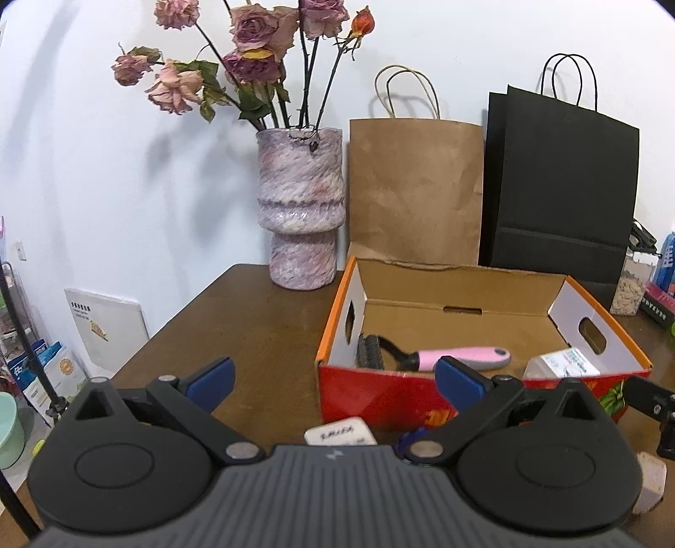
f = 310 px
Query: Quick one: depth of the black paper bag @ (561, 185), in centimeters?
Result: 34.7 centimeters
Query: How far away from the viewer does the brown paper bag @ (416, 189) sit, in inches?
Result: 17.2 inches
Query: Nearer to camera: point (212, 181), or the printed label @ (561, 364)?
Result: the printed label @ (561, 364)
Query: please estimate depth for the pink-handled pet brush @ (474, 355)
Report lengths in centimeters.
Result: 30.4 centimeters
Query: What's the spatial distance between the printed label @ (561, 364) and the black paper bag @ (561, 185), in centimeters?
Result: 26.0 centimeters
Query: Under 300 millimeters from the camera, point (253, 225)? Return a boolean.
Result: false
